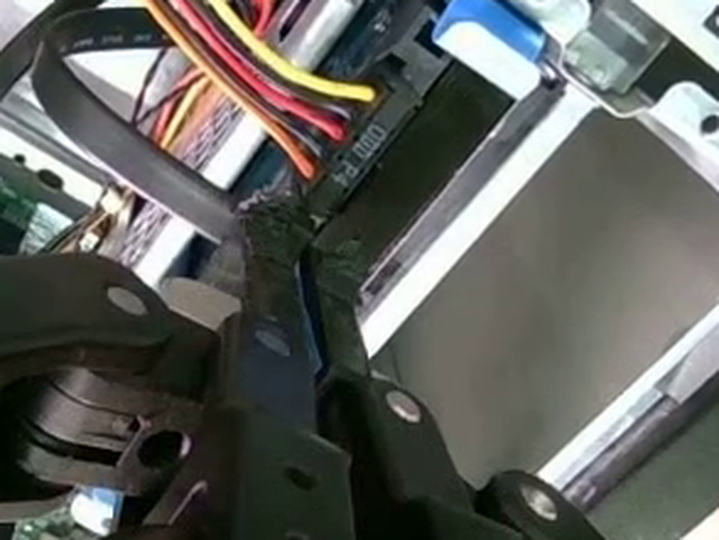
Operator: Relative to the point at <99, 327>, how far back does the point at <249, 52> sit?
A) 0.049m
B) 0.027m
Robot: A
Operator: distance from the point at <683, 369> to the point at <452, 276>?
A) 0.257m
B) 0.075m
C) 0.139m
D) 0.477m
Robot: C
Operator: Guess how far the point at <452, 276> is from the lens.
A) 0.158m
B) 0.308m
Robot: B
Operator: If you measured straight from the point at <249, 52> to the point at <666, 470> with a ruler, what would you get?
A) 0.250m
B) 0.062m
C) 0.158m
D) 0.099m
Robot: D
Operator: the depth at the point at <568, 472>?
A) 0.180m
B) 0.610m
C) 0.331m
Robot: A
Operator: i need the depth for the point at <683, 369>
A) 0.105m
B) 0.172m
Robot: B
